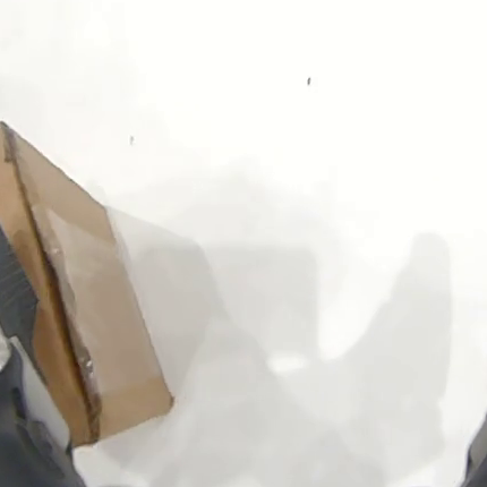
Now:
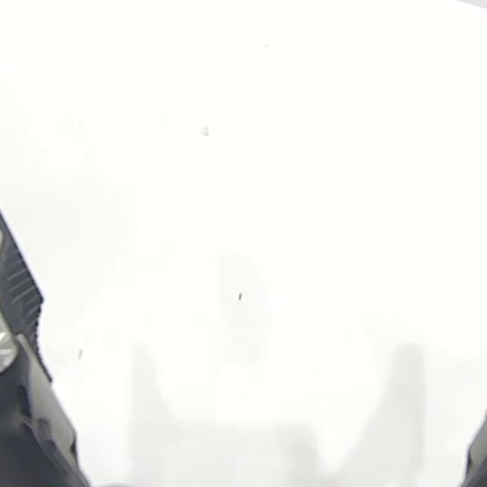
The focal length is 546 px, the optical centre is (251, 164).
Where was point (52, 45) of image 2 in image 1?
out of view
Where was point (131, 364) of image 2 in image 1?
[194, 150]
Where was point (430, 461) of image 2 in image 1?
out of view
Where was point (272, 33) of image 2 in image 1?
out of view
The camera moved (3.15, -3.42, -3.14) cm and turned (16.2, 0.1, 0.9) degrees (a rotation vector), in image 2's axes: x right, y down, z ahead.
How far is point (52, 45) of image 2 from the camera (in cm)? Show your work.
Match in image 1: out of view, so can't triangulate
Depth: about 36.9 cm
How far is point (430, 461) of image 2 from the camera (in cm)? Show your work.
Match in image 1: out of view, so can't triangulate
Depth: about 21.3 cm
